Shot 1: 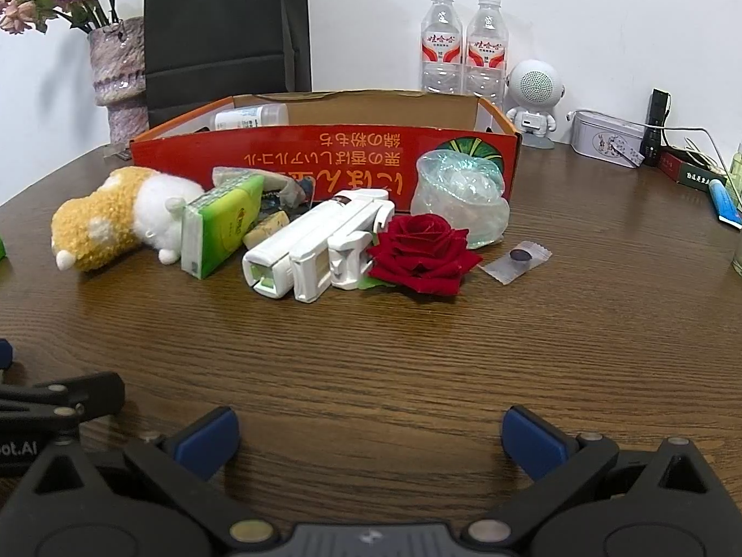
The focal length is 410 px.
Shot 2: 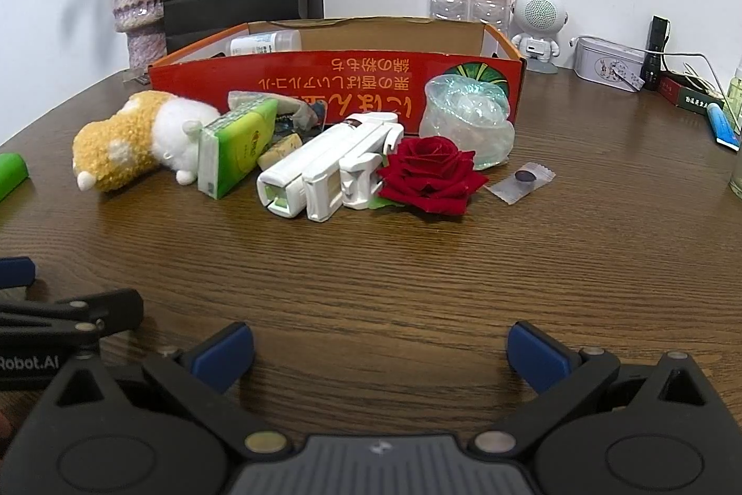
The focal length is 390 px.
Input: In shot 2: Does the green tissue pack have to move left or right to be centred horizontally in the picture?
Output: right
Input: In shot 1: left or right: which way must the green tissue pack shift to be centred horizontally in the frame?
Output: right
